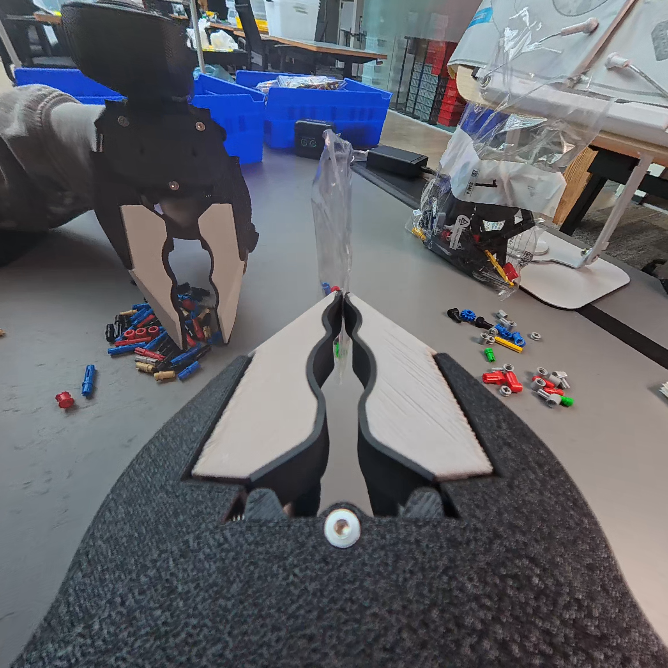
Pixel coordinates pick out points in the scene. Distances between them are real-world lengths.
Question: For the log: distance between pixel (x=529, y=567) and pixel (x=603, y=52)?
Answer: About 405 mm apart.

Question: Between pixel (x=603, y=52) and pixel (x=529, y=567), what's closest to the camera?
Answer: Looks like pixel (x=529, y=567).

Question: Which one is more in the foreground, pixel (x=536, y=359) or pixel (x=630, y=154)?
Answer: Pixel (x=536, y=359).

Question: Find out if pixel (x=592, y=55) is farther than 120 mm from the camera
Answer: Yes.

Question: Depth estimate for pixel (x=333, y=488), please.
Answer: 180 mm or so.

Question: In three-dimensional space, how far apart are pixel (x=592, y=55) and pixel (x=124, y=364)?
Answer: About 462 mm, straight-line.

Question: What is the depth value of pixel (x=124, y=364)?
Answer: 230 mm, roughly.

Question: Tell me how far it is between pixel (x=630, y=154) and pixel (x=536, y=359).
Answer: They're about 1562 mm apart.

